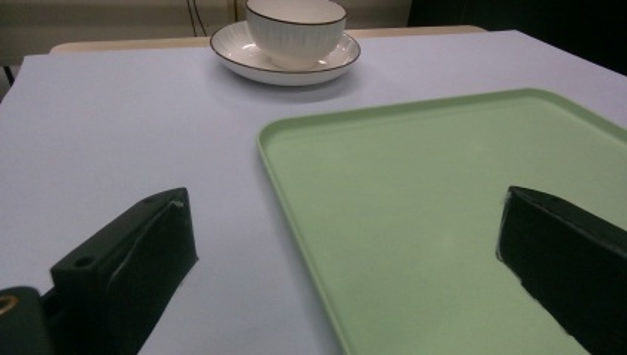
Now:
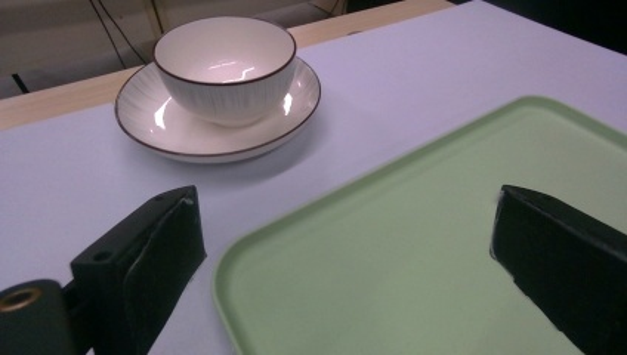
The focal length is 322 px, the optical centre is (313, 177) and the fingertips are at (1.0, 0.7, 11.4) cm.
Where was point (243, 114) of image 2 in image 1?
[299, 53]
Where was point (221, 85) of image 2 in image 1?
[289, 23]
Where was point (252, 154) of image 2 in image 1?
[299, 79]
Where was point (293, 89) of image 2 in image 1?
[338, 51]
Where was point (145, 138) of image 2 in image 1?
[226, 55]
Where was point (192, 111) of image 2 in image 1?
[264, 47]
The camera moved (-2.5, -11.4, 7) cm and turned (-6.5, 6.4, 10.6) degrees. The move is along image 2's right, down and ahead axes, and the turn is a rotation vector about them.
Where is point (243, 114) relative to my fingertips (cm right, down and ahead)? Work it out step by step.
Match in image 1: (299, 53)
Lens distortion: small
With the camera's turn undone = (299, 53) rotated by (6.5, -6.4, -10.6) degrees = (233, 15)
Parallax in y = 15 - 114 = -99 px
Pixels from centre = 15 - 177 = -162 px
Depth = (focal length * move down - pixels from centre * move ahead) / parallax = (322 * (-11.4) - (-162) * 7) / (-99) = (-3670.8 - (-1134)) / (-99) = -2536.8 / (-99) = 25.6 cm
Right of the camera = (x - centre x) * depth / focal length = (243 - 313) * 25.6 / 322 = -5.6 cm
Down from the camera = (y - centre y) * depth / focal length = (114 - 177) * 25.6 / 322 = -5.0 cm
From the fingertips = (right, down, depth) - fingertips = (-5.6, -5.0, 25.6) - (1.0, 0.7, 11.4) = (-6.6, -5.7, 14.2) cm
Between the fingers? no
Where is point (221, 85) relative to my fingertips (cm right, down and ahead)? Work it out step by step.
Match in image 1: (289, 23)
Lens distortion: small
With the camera's turn undone = (289, 23) rotated by (6.5, -6.4, -10.6) degrees = (216, -17)
Parallax in y = -17 - 85 = -102 px
Pixels from centre = -17 - 177 = -194 px
Depth = (focal length * move down - pixels from centre * move ahead) / parallax = (322 * (-11.4) - (-194) * 7) / (-102) = (-3670.8 - (-1358)) / (-102) = -2312.8 / (-102) = 22.7 cm
Right of the camera = (x - centre x) * depth / focal length = (221 - 313) * 22.7 / 322 = -6.5 cm
Down from the camera = (y - centre y) * depth / focal length = (85 - 177) * 22.7 / 322 = -6.5 cm
From the fingertips = (right, down, depth) - fingertips = (-6.5, -6.5, 22.7) - (1.0, 0.7, 11.4) = (-7.5, -7.2, 11.3) cm
Between the fingers? no
